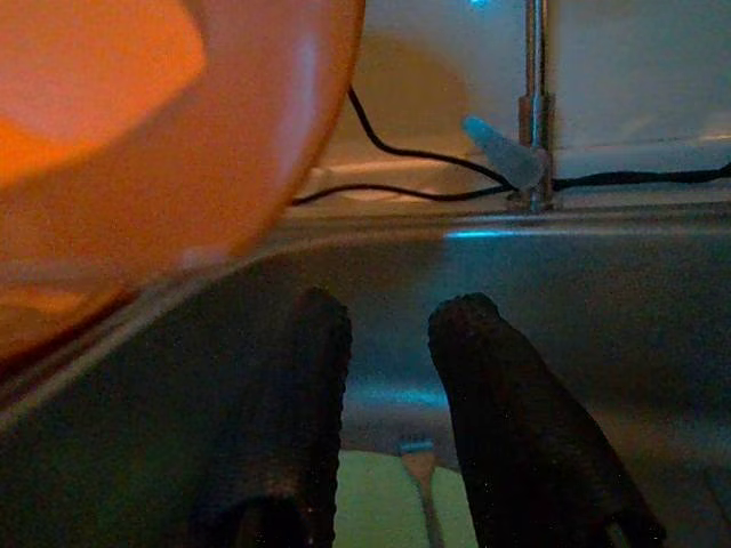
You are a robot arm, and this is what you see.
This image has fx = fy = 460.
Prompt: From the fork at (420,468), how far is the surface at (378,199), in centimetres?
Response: ~24.8 centimetres.

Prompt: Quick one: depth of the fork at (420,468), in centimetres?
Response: ~34.4 centimetres.

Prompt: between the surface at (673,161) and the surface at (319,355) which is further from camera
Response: The surface at (673,161).

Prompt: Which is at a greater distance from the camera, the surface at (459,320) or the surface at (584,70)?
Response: The surface at (584,70).

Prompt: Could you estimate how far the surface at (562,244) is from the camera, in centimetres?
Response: ~33.0 centimetres.

